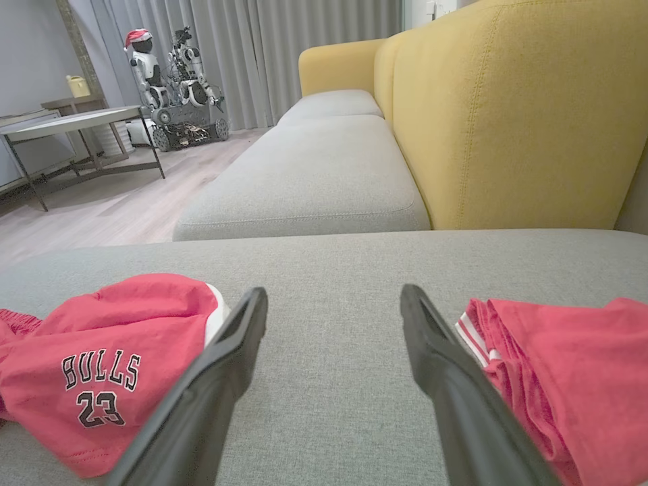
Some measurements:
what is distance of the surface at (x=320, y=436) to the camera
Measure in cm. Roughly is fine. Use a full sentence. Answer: Measured from the camera, the surface at (x=320, y=436) is 22 cm away.
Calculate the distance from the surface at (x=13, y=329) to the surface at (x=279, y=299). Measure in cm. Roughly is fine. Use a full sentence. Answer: As the crow flies, the surface at (x=13, y=329) to the surface at (x=279, y=299) is 26 cm.
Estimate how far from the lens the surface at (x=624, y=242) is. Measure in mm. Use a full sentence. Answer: The surface at (x=624, y=242) sits 425 mm from the camera.
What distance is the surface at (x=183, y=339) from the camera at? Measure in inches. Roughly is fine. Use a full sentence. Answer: The depth of the surface at (x=183, y=339) is 10 in.
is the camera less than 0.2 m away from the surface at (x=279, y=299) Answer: No
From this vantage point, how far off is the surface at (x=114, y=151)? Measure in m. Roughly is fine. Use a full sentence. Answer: The camera is separated from the surface at (x=114, y=151) by 3.07 m.
